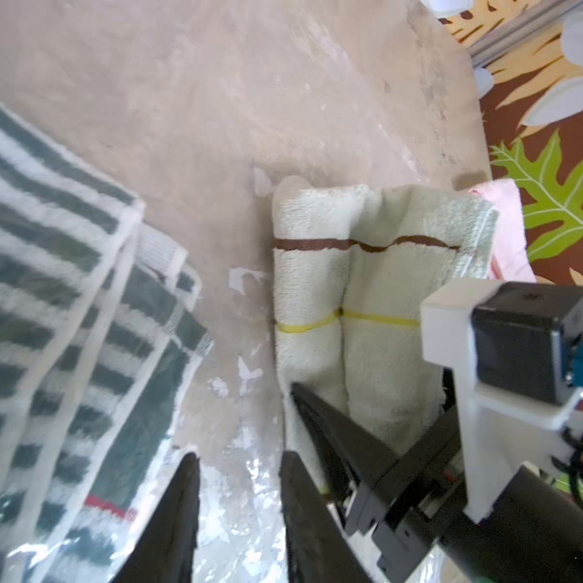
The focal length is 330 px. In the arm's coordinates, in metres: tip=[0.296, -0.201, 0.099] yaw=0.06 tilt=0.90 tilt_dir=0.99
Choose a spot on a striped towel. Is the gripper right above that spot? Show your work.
Striped towel: at (369, 248)
Going straight down, the gripper lands at: (153, 431)
Error right in the picture ≈ 0.121 m
Error up in the picture ≈ 0.096 m
Picture right, in the arm's axes = (cos(yaw), sin(yaw)) = (cos(0.06), sin(0.06)) = (0.998, 0.060)
Picture up, in the arm's axes = (-sin(yaw), cos(yaw)) = (-0.060, 0.998)
Move = error right × picture right + error up × picture up = 0.121 × (0.998, 0.060) + 0.096 × (-0.060, 0.998) = (0.115, 0.103) m
New position = tip + move = (0.296, -0.201) + (0.115, 0.103) = (0.411, -0.098) m
Distance to move = √(0.115² + 0.103²) = 0.154 m
Lined up (within 0.02 m)? 0.154 ≥ 0.02, so no
